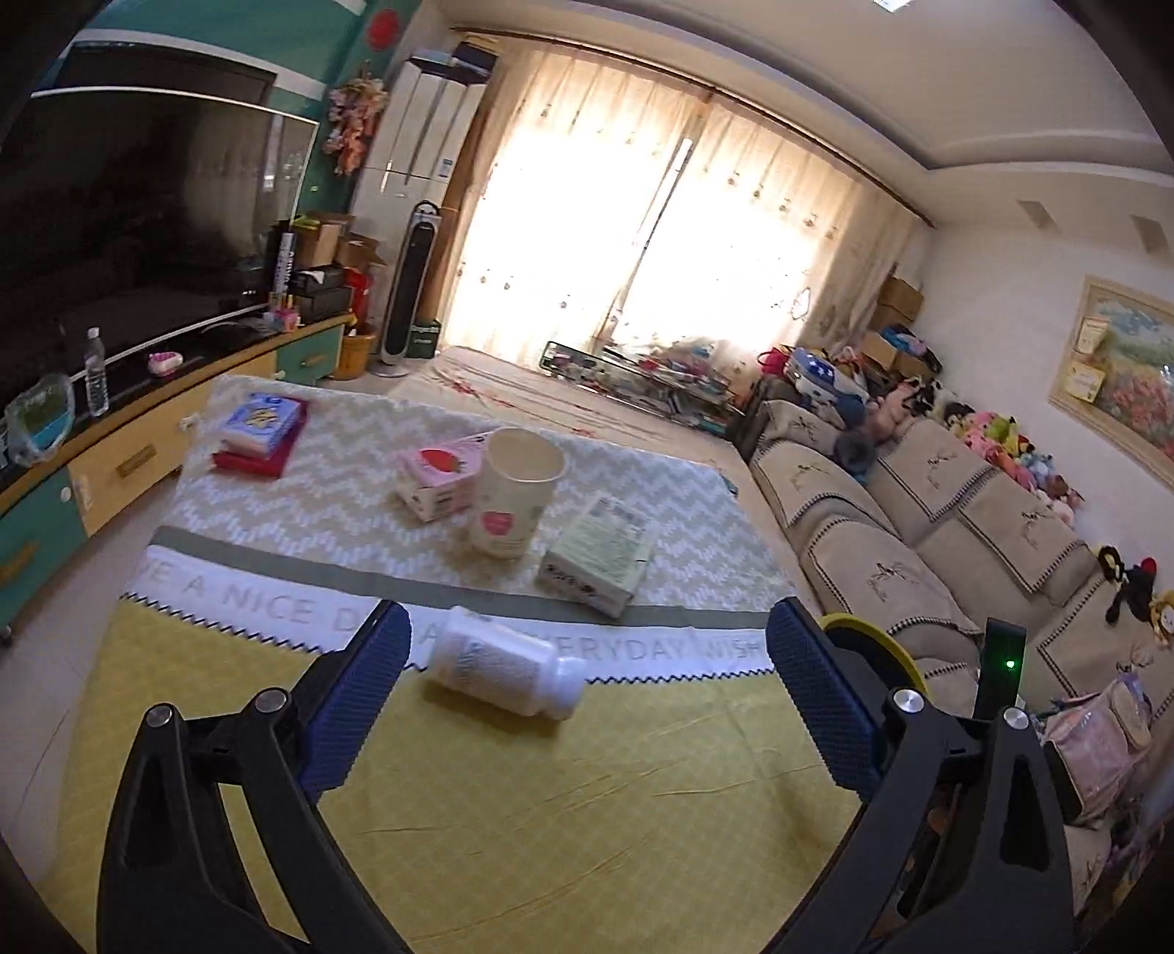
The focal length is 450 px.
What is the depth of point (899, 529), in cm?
174.9
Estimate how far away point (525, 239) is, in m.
2.546
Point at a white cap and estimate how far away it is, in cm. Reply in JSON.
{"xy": [565, 689], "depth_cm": 22.7}
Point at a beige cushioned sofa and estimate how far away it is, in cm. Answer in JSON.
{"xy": [946, 529], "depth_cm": 148.8}
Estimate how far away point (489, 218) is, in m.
2.475
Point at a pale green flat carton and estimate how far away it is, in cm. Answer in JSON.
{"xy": [599, 558], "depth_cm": 34.7}
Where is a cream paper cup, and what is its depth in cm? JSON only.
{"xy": [514, 500], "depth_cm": 31.7}
